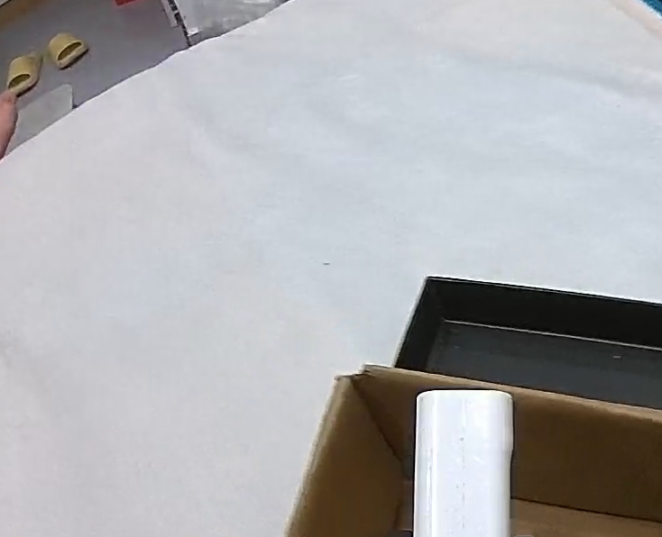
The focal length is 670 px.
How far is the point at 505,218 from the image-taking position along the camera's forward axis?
1.220 ft

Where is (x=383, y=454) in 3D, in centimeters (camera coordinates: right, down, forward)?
(1.9, 6.9, 24.4)

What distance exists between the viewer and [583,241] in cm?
34.6

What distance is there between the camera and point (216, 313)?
15.45 inches

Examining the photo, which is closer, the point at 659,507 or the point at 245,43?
the point at 659,507

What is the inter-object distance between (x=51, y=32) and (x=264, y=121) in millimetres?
1901

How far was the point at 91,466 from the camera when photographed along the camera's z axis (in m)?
0.351

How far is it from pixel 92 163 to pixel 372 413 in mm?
412

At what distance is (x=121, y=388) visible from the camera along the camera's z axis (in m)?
0.380

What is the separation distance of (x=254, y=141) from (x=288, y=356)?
19.6cm

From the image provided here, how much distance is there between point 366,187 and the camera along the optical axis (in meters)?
0.421

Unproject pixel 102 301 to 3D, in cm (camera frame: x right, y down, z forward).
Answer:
(-15.4, 1.7, 43.3)

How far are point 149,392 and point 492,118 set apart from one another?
27.4 centimetres

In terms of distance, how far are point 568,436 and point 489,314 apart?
0.119 metres

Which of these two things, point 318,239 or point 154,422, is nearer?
point 154,422

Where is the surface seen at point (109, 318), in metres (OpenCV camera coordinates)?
(-0.144, 0.028, 0.420)

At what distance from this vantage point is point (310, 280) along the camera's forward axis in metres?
0.385

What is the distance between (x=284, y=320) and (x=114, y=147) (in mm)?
275

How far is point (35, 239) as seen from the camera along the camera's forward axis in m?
0.510

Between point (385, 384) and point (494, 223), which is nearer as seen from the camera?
point (385, 384)

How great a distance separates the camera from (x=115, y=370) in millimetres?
390

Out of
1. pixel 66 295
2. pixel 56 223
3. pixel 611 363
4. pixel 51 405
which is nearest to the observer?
pixel 611 363

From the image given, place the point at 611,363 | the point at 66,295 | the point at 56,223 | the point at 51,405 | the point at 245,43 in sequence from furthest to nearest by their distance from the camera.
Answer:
the point at 245,43 → the point at 56,223 → the point at 66,295 → the point at 51,405 → the point at 611,363
